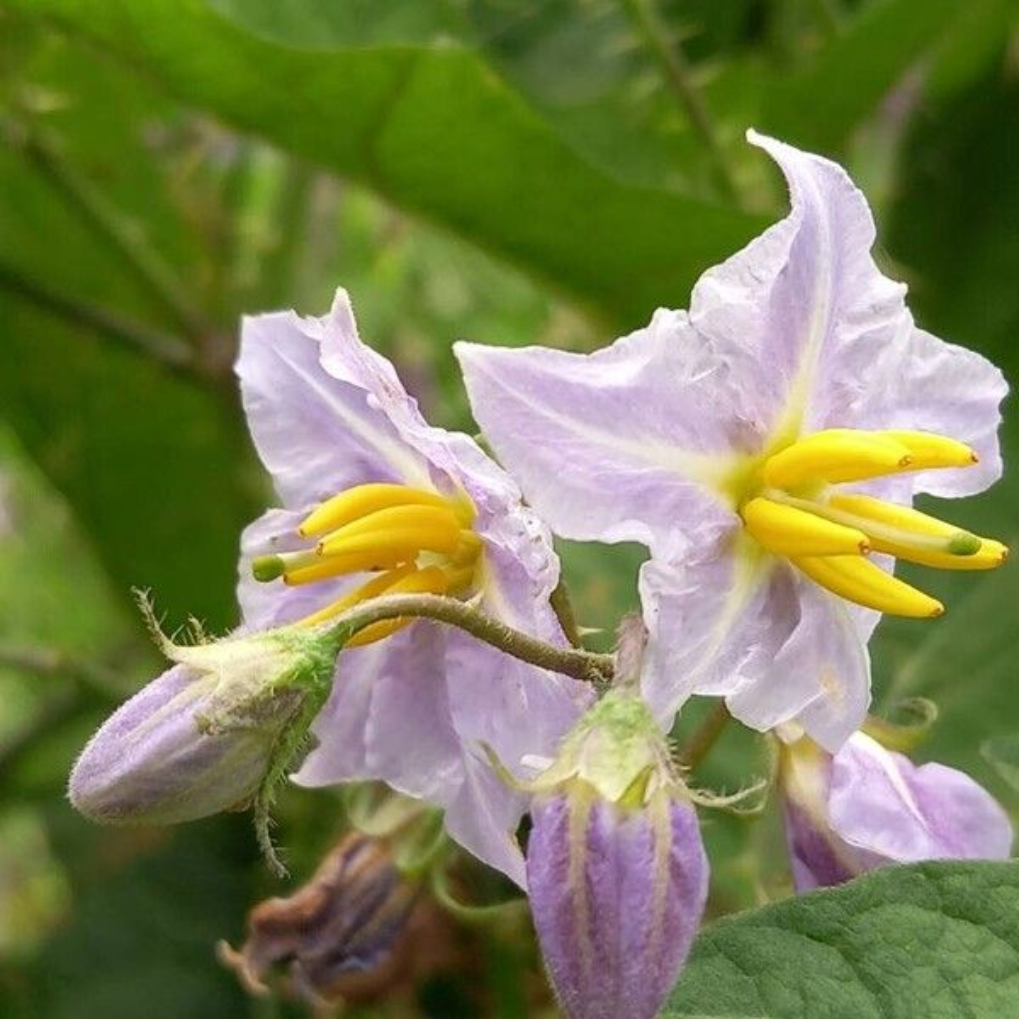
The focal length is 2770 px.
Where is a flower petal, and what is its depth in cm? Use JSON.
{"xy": [799, 298], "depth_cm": 11.2}
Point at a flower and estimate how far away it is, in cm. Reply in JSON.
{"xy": [763, 459], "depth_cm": 11.5}
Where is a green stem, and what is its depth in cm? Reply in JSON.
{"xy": [478, 629], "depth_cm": 10.8}
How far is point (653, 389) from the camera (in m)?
0.110
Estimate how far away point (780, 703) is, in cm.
11.1
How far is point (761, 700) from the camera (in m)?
0.111
